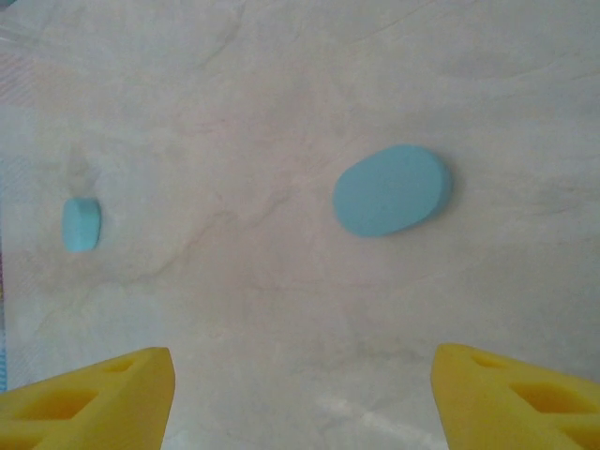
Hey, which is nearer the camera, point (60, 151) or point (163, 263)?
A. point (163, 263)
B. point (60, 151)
A
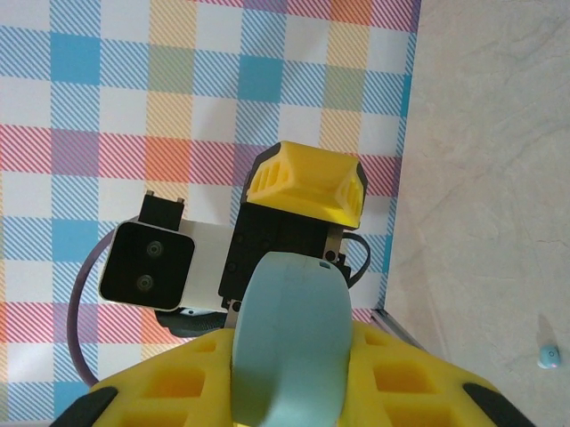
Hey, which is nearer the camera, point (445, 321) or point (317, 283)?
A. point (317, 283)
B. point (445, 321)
A
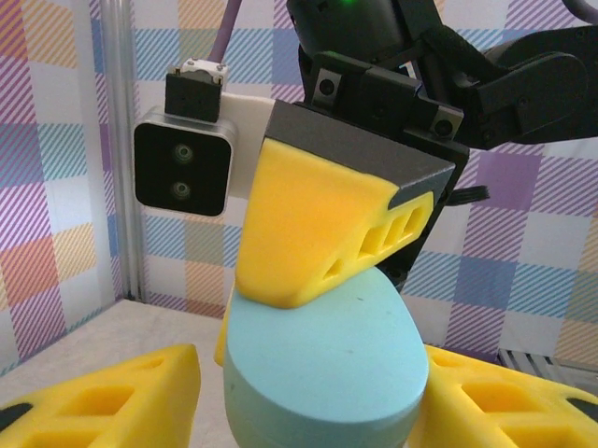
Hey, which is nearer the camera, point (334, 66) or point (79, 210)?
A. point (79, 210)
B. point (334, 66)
B
